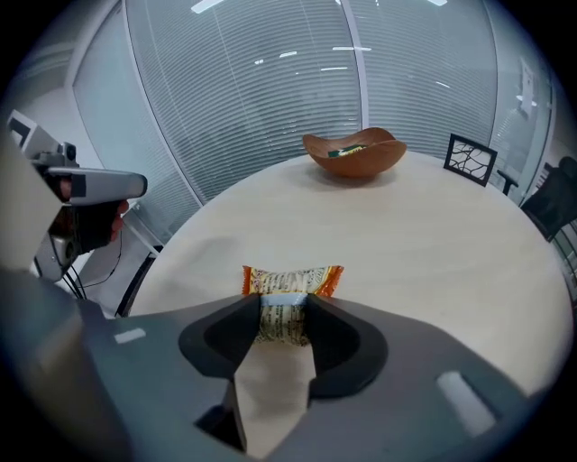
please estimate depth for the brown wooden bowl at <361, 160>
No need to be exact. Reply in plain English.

Estimated at 202 mm.

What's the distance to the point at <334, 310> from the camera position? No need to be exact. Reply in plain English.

The camera is 75 mm from the point at <334, 310>.

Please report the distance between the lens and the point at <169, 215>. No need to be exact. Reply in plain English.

Around 1040 mm.

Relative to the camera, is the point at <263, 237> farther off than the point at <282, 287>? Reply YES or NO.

YES

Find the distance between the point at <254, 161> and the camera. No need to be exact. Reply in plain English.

It's 694 mm away.

